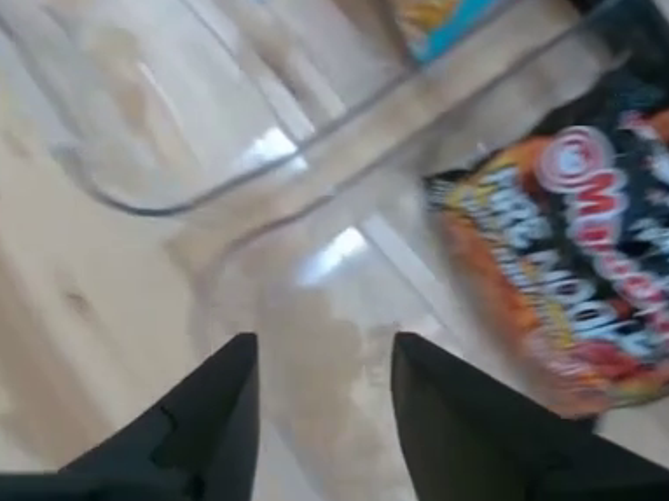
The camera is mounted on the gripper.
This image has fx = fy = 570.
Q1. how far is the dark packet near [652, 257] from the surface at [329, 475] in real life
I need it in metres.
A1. 0.170m or so.

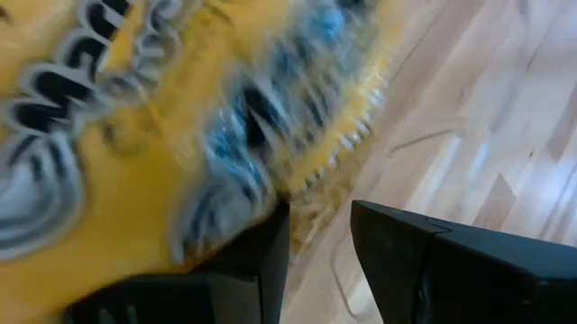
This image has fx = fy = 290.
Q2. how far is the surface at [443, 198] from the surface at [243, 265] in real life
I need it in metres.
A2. 0.239m or so.

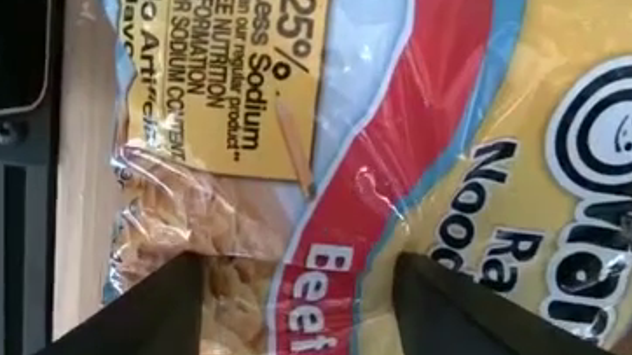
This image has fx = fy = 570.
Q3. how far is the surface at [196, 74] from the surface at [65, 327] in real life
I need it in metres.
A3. 0.073m or so.

